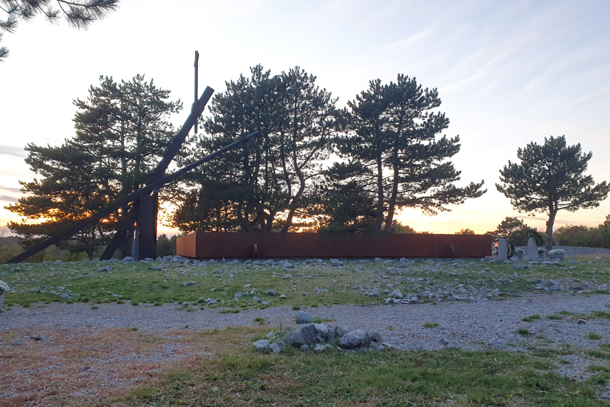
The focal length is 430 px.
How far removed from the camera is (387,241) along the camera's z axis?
22906 mm

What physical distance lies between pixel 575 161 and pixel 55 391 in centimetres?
4189

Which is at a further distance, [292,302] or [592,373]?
[292,302]

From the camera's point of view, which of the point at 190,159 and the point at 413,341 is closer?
the point at 413,341

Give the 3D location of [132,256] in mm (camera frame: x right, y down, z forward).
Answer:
(-11521, 3512, 28781)

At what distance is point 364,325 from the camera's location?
6.82 meters

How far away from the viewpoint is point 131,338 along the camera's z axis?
591 cm

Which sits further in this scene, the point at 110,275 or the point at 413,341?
the point at 110,275

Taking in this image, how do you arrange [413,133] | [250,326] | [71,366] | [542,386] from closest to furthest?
[542,386] < [71,366] < [250,326] < [413,133]

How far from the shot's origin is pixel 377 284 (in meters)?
12.1

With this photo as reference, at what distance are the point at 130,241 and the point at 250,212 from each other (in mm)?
8495

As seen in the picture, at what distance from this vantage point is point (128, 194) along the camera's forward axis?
1080 inches

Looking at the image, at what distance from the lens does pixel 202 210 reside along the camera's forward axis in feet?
94.3

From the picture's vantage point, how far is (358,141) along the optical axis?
2778 cm

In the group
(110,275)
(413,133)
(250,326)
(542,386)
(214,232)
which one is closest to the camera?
(542,386)

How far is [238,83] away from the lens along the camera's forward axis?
98.9ft

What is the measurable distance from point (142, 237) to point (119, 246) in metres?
10.9

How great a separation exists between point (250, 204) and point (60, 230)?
1249 cm

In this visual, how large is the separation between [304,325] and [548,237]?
127ft

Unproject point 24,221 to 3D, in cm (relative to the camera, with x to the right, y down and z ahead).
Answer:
(-1831, 115, 2816)

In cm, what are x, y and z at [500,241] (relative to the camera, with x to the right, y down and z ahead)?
(1017, 197, 2238)

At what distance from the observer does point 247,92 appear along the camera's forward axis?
29.4 meters

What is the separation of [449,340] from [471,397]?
2.12 m
